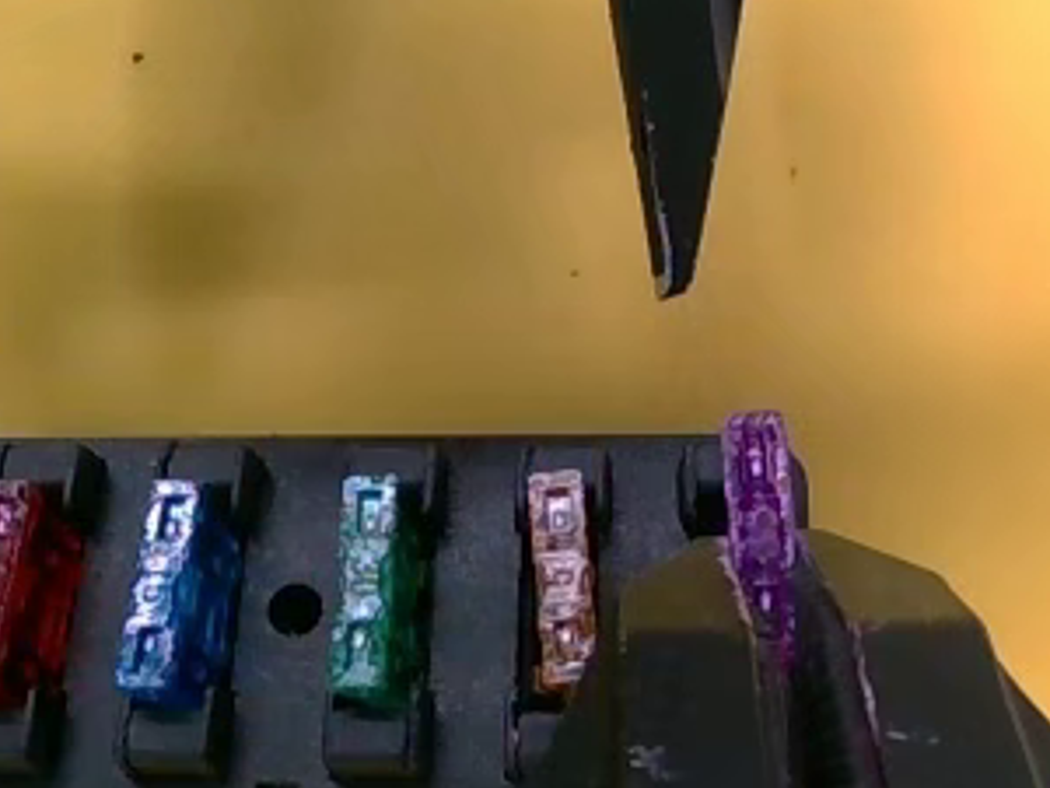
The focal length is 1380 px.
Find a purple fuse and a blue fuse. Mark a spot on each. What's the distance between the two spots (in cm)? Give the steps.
Purple fuse: pixel (761, 481), depth ~ 9.8 cm
Blue fuse: pixel (176, 632), depth ~ 11.2 cm
Gap in the image plane ~ 4.8 cm
Depth gap = 11.2 - 9.8 = 1.4 cm
Total distance = sqrt(gap in the image plane**2 + depth gap**2) = sqrt(4.8**2 + 1.4**2) = 5.0 cm
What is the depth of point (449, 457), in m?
0.130
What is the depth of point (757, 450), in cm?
10.0
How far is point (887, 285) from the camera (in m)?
0.160
